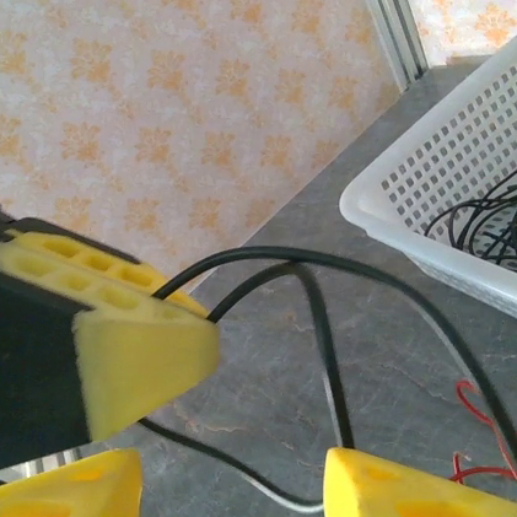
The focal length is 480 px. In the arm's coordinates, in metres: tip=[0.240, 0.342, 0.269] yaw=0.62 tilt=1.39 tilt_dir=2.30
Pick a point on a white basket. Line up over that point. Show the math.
White basket: pixel (477, 135)
Going straight down, the gripper lands: below the picture
Gap right in the picture ≈ 0.150 m
Gap up in the picture ≈ 0.366 m
Picture right, in the arm's axes = (cos(yaw), sin(yaw)) = (cos(0.62), sin(0.62)) = (0.814, 0.581)
Picture up, in the arm's axes = (-sin(yaw), cos(yaw)) = (-0.581, 0.814)
Move = gap right × picture right + gap up × picture up = 0.150 × (0.814, 0.581) + 0.366 × (-0.581, 0.814) = (-0.091, 0.385) m
New position = tip + move = (0.240, 0.342) + (-0.091, 0.385) = (0.149, 0.727) m
Distance to move = √((-0.091)² + 0.385²) = 0.396 m
Lined up to begin with (within 0.02 m)? 0.396 ≥ 0.02, so no
